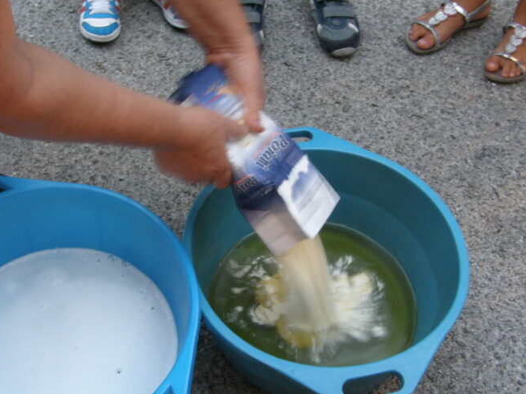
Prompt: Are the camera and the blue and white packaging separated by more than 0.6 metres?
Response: Yes

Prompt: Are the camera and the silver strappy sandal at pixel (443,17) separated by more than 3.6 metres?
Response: No

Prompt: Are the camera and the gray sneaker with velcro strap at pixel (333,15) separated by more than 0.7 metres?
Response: Yes

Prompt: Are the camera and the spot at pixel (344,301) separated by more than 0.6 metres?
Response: Yes

